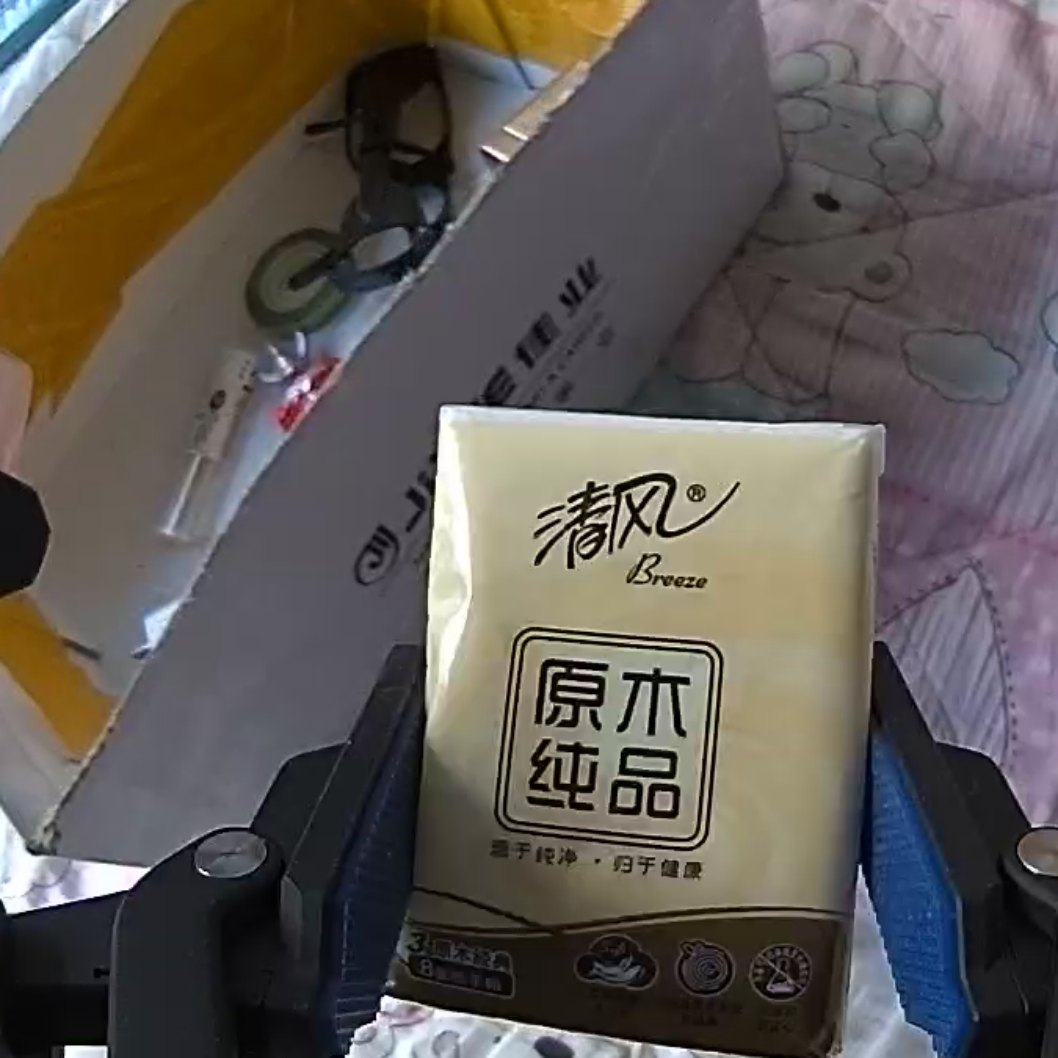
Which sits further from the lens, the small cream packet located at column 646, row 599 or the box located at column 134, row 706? The box.
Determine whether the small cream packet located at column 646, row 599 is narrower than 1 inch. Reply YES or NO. NO.
